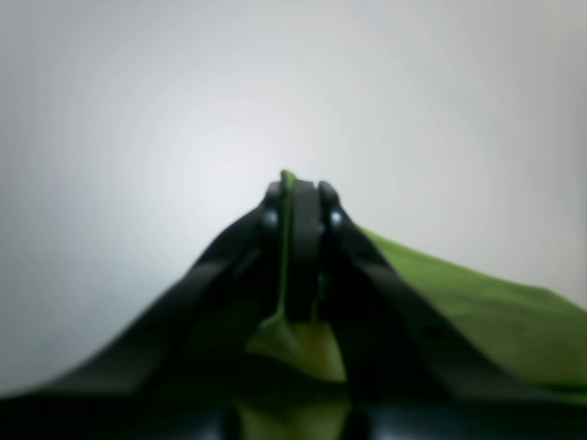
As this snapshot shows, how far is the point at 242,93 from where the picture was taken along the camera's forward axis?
203 mm

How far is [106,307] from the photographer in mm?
152

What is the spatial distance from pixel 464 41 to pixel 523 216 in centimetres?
14.3

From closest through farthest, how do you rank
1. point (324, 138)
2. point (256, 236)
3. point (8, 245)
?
point (256, 236) → point (8, 245) → point (324, 138)

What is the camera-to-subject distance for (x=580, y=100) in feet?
0.880

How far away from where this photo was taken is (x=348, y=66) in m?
0.227

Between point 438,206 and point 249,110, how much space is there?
0.427 feet

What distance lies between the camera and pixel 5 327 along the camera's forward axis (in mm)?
142

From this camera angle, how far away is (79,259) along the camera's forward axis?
156 mm

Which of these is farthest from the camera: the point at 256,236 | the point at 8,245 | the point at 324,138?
the point at 324,138

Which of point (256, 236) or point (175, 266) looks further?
point (175, 266)

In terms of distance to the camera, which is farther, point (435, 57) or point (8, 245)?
point (435, 57)

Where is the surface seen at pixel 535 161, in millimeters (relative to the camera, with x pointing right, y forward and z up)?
(173, 237, 42)

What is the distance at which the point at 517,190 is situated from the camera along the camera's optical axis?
0.225 meters

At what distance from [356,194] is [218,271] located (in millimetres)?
135

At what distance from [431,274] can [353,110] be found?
4.42 inches

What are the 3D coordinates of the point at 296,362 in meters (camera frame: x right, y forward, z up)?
(0.001, 0.144, -0.062)

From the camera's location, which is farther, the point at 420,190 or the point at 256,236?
the point at 420,190

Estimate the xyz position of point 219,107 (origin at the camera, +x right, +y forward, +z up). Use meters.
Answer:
(-0.043, 0.196, 0.066)

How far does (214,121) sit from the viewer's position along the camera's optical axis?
193 millimetres

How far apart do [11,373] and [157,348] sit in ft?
0.435

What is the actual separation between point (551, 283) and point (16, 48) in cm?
34.5

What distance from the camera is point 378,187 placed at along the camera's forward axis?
20.2cm
